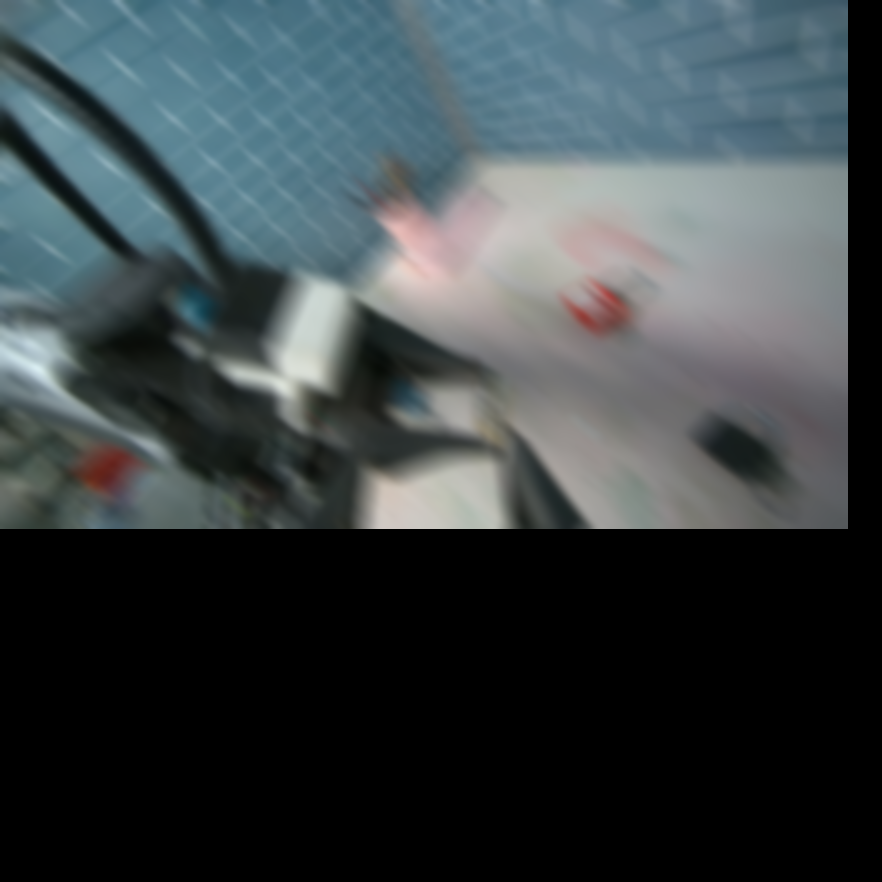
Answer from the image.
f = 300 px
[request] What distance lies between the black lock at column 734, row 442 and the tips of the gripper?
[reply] approx. 27.8 cm
